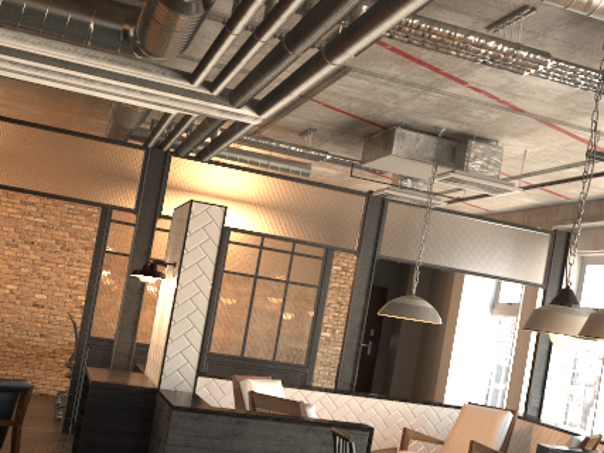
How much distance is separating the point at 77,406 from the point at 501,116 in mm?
5756

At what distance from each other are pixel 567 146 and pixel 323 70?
3498mm

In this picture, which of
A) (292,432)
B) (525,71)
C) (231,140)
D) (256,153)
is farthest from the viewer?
(256,153)

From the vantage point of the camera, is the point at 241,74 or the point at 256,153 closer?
the point at 241,74

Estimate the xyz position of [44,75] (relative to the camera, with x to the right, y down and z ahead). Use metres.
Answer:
(-1.51, -0.92, 8.50)

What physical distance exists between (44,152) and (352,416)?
3.46 metres

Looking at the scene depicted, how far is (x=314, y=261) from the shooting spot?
42.5ft

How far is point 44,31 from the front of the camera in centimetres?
730

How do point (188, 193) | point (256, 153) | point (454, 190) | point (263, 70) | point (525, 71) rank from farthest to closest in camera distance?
point (454, 190) → point (256, 153) → point (188, 193) → point (263, 70) → point (525, 71)

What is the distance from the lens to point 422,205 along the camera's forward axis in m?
12.1

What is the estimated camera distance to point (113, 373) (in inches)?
375

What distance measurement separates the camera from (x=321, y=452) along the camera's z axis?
7567mm

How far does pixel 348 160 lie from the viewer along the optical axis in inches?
443

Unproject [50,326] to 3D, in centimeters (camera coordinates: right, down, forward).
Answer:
(-289, 126, 1616)

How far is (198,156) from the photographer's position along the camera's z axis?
11725mm

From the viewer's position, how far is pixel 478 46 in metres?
5.82

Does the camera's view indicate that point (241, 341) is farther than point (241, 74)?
Yes

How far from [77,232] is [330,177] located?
134 inches

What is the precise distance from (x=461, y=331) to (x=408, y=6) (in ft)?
37.4

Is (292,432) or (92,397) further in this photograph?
(92,397)

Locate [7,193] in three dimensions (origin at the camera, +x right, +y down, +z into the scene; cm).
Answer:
(-330, -35, 1615)

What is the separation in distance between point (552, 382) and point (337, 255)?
452 cm

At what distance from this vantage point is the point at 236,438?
749 centimetres
